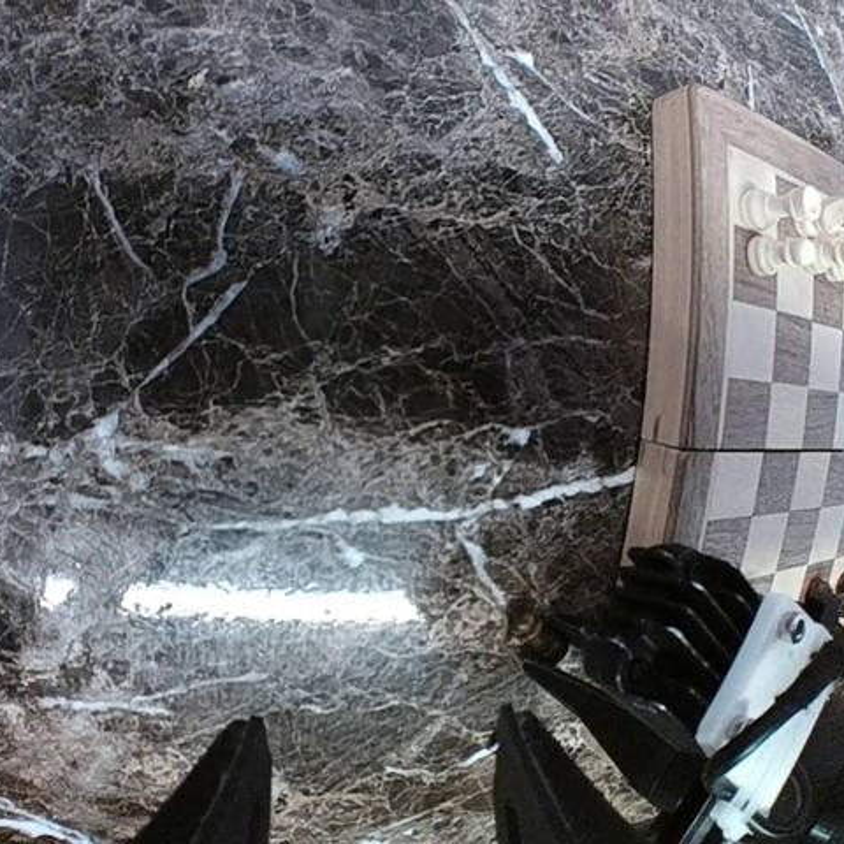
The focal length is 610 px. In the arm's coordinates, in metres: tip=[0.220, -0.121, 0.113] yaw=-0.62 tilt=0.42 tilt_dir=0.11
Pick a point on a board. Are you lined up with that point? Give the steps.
Board: at (792, 438)
Going straight down, the gripper lands at: (277, 549)
Gap right in the picture ≈ 0.216 m
Gap up in the picture ≈ 0.025 m
Picture right, in the arm's axes = (cos(yaw), sin(yaw)) = (cos(-0.62), sin(-0.62)) = (0.814, -0.581)
Picture up, in the arm's axes = (-sin(yaw), cos(yaw)) = (0.581, 0.814)
Move = gap right × picture right + gap up × picture up = 0.216 × (0.814, -0.581) + 0.025 × (0.581, 0.814) = (0.190, -0.105) m
Target = tip + move = (0.220, -0.121) + (0.190, -0.105) = (0.410, -0.226) m
Distance to move = √(0.190² + (-0.105)²) = 0.217 m
Lined up (within 0.02 m)? 0.217 ≥ 0.02, so no
